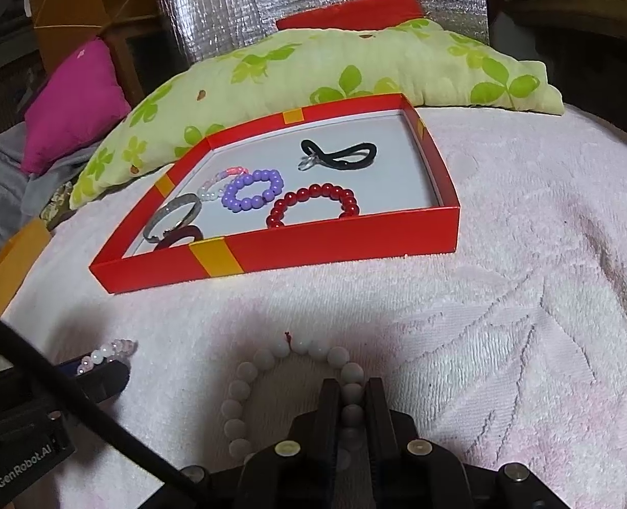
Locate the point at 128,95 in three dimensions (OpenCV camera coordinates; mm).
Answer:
(-588, -524, 771)

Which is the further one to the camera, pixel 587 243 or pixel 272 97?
pixel 272 97

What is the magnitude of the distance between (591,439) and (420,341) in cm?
9.0

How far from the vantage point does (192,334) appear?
0.545 ft

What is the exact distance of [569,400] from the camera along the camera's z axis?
0.085 meters

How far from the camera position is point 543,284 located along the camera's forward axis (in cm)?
13.2

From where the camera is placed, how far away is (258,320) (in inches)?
6.33

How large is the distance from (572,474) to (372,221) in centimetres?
14.8

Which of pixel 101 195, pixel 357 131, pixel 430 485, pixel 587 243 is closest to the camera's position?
pixel 430 485

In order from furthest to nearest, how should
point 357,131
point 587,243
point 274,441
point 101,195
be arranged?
1. point 101,195
2. point 357,131
3. point 587,243
4. point 274,441

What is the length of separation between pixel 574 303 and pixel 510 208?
0.089 metres

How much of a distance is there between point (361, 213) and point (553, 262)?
126 mm

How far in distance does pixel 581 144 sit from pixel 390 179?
0.273m

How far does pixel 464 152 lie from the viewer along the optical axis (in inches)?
10.26

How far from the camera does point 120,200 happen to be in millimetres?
419

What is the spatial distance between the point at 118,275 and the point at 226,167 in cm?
18.1

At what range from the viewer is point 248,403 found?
0.125m

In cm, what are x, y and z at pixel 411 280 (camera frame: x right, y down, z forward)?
(5.0, 1.3, 15.5)

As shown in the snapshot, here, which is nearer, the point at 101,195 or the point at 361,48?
the point at 361,48

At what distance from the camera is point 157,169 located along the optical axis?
0.500 m

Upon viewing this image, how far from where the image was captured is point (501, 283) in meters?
0.139

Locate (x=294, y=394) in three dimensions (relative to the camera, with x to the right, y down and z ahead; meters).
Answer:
(-0.009, 0.059, 0.124)
